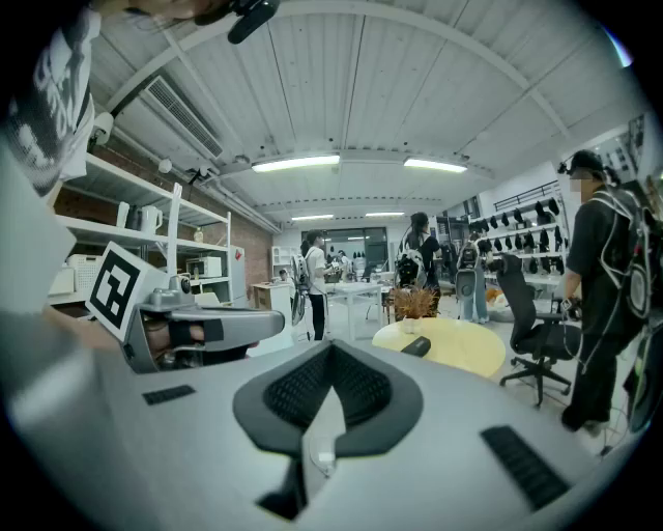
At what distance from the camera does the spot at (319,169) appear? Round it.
About 9 feet
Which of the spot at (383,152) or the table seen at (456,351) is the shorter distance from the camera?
The table seen at (456,351)
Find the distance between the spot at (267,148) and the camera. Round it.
About 6 feet
